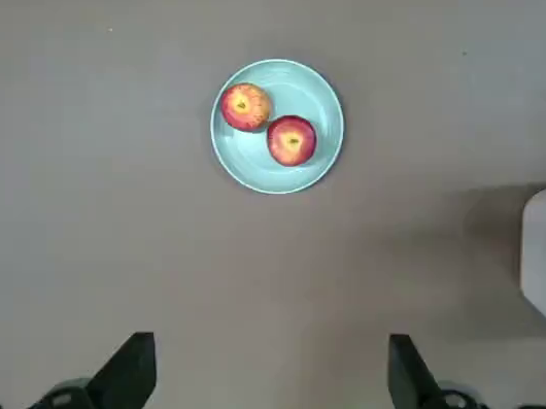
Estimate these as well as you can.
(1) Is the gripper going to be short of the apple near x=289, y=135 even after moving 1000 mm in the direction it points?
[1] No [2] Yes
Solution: 1
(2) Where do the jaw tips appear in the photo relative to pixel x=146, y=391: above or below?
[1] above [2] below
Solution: 1
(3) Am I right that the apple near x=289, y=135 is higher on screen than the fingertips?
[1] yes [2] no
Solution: 1
